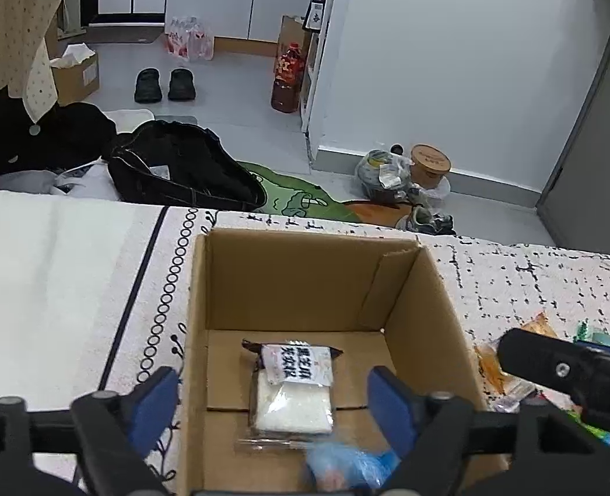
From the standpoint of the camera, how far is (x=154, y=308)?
0.33 m

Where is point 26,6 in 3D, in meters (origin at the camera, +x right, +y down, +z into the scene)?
(-0.486, -0.446, 0.569)

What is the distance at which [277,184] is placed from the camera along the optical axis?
1.31m

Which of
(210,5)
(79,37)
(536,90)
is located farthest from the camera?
(79,37)

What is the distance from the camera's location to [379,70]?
125.3cm

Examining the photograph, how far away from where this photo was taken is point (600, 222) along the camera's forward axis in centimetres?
119.1

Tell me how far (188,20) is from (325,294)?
2187 millimetres

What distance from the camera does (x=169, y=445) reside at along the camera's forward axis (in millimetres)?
245

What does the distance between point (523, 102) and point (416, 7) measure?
497 mm

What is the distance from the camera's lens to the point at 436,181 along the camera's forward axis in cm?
130.4

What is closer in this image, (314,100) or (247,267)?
(247,267)

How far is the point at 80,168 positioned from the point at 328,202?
70.4 centimetres

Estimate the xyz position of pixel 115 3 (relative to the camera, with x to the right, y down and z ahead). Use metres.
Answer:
(-1.247, -1.692, 2.412)

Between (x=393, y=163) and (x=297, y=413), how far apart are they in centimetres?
110.9

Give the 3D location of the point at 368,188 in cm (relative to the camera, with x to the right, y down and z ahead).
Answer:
(19.3, -18.2, 130.5)

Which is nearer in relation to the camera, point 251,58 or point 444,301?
point 444,301

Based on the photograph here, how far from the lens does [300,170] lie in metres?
1.41

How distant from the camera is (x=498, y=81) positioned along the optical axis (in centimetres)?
124.8

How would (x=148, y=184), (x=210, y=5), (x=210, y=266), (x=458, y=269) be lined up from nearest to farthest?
(x=210, y=266) < (x=458, y=269) < (x=148, y=184) < (x=210, y=5)

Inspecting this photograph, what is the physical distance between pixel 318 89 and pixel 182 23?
1.11 meters

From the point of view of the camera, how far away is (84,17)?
2.41 metres

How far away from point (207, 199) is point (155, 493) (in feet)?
3.03

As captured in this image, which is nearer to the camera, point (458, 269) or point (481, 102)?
point (458, 269)
